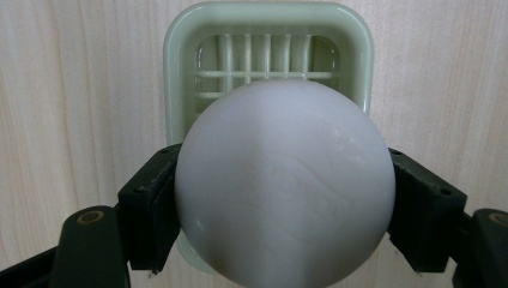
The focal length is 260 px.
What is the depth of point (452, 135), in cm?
14.2
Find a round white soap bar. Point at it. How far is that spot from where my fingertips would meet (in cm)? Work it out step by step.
Where the fingertips would meet: at (276, 161), depth ≈ 11.4 cm
Round white soap bar: at (284, 183), depth ≈ 6.6 cm
Ahead = object depth - fingertip depth = 6.6 - 11.4 = -4.8 cm
Right of the fingertips ≈ -0.2 cm
Down from the fingertips ≈ 0.2 cm
Straight-line distance = sqrt(ahead^2 + right^2 + down^2) = sqrt((-4.8)^2 + (-0.2)^2 + 0.2^2) = 4.8 cm
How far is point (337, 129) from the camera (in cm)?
6.6
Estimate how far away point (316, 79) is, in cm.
12.3
